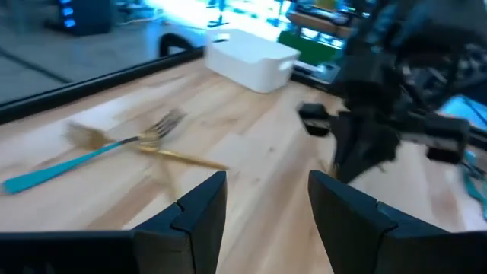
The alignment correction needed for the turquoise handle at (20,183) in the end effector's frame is 0.239 m to the left and 0.071 m down.
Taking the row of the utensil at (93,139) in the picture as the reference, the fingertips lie below it.
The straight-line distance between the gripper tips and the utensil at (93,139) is 0.282 m.
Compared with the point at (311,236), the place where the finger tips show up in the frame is higher.
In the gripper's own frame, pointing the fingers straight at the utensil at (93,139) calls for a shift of 0.201 m to the left and 0.050 m down.
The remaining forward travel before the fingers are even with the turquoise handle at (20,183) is 0.121 m.
